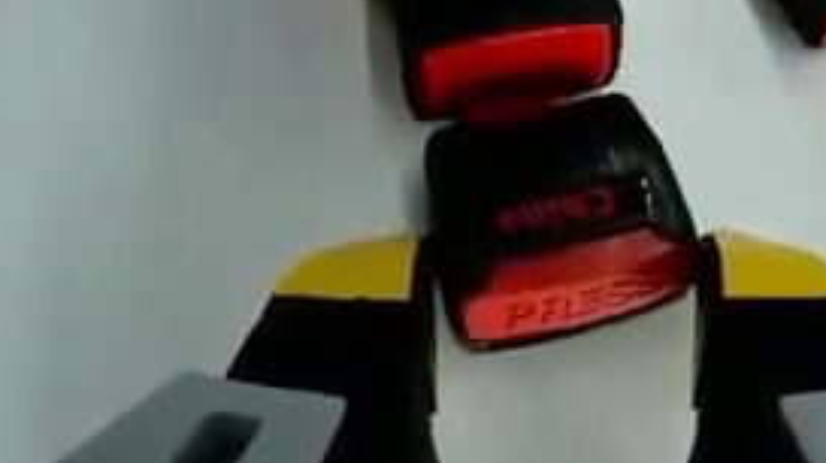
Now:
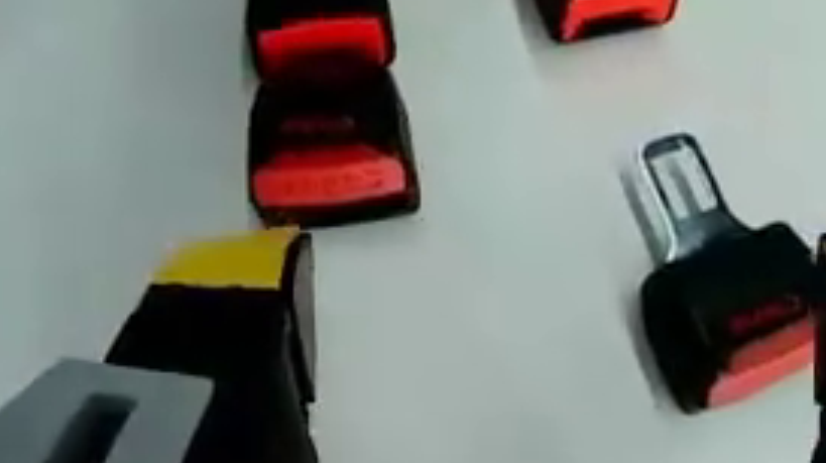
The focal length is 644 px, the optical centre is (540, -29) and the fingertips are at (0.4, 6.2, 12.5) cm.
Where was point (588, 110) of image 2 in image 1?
out of view
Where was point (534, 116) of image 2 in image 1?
[801, 148]
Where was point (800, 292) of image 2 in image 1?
out of view
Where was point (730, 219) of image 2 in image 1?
out of view
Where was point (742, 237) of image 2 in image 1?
out of view
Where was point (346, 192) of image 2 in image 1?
[615, 303]
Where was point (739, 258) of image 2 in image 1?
out of view
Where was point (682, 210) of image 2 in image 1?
out of view
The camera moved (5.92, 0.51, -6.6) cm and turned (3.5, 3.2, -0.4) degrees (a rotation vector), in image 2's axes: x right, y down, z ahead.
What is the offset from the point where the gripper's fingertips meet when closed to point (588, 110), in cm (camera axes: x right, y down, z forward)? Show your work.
In image 1: out of view, so can't triangulate
Depth by eye: about 21.8 cm
Right of the camera = (x - centre x) * depth / focal length = (588 - 540) * 21.8 / 644 = 1.6 cm
Down from the camera = (y - centre y) * depth / focal length = (110 - (-29)) * 21.8 / 644 = 4.7 cm
Offset = (right, down, depth) - fingertips = (1.6, 4.7, 21.8) - (0.4, 6.2, 12.5) = (1.2, -1.5, 9.3) cm
Between the fingers? no
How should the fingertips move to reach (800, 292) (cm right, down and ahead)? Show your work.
In image 1: out of view, so can't triangulate
Depth by eye: about 14.8 cm
Right of the camera: about 7.0 cm
Down from the camera: about 8.7 cm
Offset = (right, down, depth) - fingertips = (7.0, 8.7, 14.8) - (0.4, 6.2, 12.5) = (6.6, 2.5, 2.3) cm
Between the fingers? no
